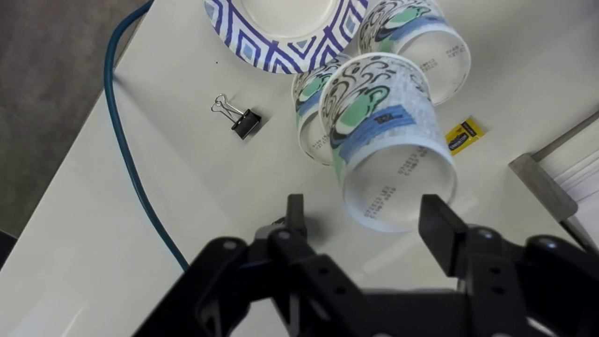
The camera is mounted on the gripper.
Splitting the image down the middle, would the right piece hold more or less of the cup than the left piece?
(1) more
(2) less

1

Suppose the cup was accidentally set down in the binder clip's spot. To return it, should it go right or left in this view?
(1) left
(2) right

2

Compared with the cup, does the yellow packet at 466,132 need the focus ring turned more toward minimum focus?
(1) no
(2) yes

1

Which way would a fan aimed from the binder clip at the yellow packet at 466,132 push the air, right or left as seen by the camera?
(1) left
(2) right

2

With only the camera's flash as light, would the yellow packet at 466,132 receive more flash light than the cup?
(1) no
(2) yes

1

